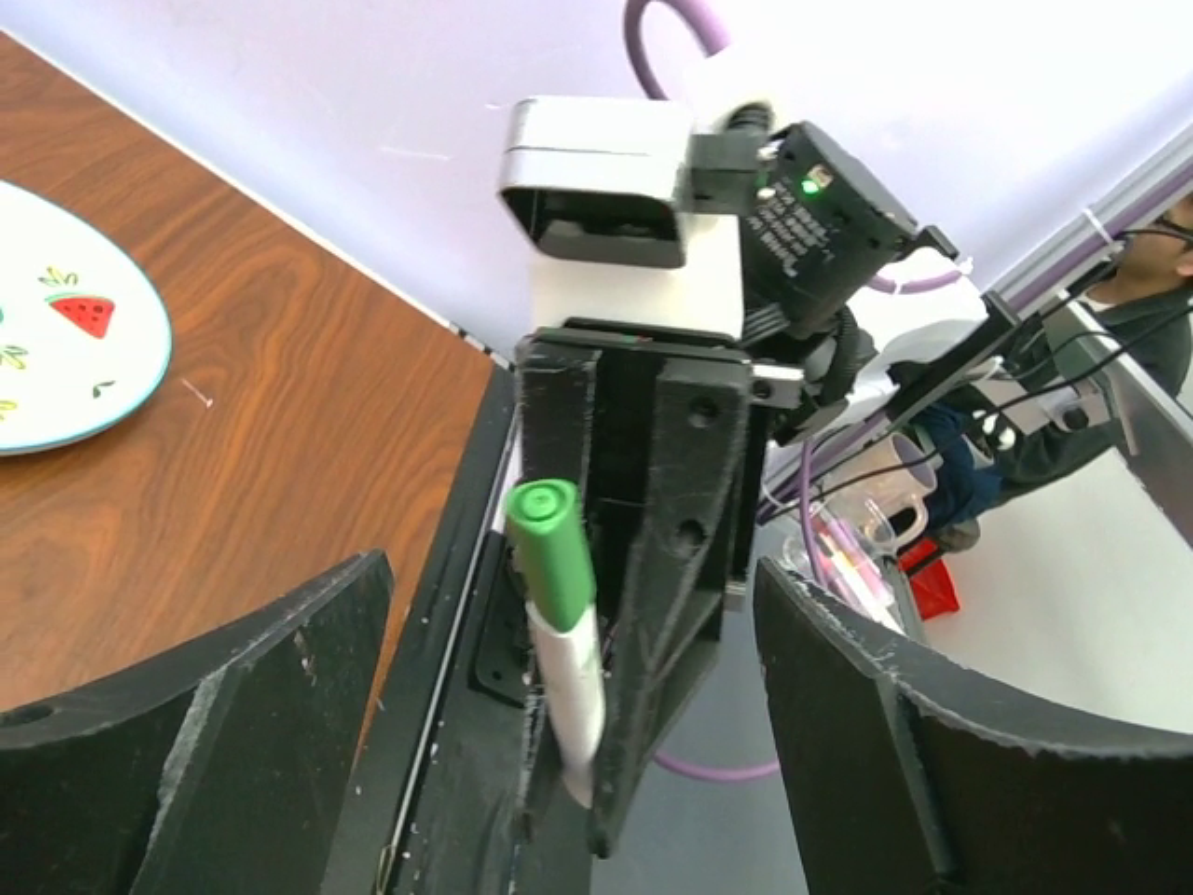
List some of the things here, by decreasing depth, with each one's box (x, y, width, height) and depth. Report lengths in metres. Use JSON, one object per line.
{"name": "red plastic container", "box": [898, 539, 62, 82], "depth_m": 2.564}
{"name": "white mug", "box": [826, 433, 110, 115], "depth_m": 0.861}
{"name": "white plate", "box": [0, 183, 171, 272], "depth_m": 0.416}

